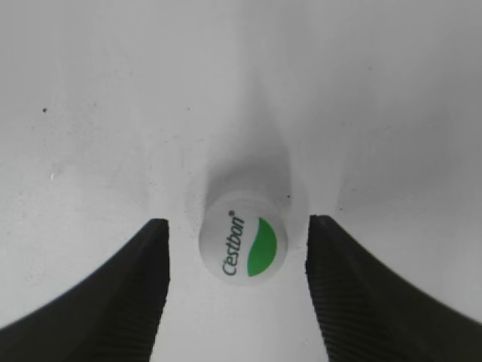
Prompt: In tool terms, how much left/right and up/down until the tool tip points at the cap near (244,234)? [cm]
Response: right 0.2, up 0.3

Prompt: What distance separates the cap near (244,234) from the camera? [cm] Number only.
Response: 12.1

